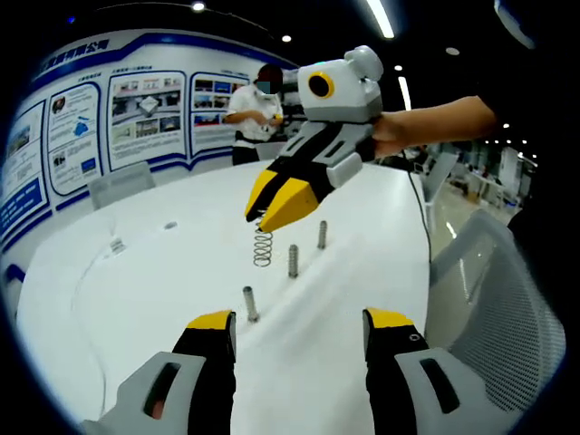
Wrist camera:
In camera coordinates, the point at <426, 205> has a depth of 0.870 metres.
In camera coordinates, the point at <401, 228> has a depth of 0.474 metres.
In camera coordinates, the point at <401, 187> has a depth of 0.900 metres.
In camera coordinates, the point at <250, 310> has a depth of 0.214 metres.
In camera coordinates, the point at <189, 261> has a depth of 0.326 metres.
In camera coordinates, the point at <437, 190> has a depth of 0.858 metres.
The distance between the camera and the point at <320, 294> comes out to 0.276 metres.
